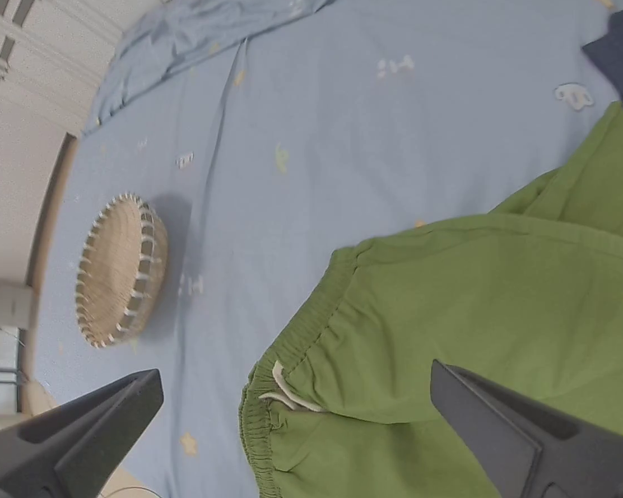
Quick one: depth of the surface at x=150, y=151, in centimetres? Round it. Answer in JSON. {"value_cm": 58}
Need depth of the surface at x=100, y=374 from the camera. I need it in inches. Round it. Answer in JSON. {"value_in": 20}
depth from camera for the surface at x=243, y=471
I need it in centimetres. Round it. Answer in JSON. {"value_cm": 31}
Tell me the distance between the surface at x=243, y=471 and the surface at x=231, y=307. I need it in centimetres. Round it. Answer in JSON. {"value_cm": 22}
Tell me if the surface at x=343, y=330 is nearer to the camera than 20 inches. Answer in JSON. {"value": true}
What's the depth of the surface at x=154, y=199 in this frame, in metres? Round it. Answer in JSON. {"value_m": 0.52}
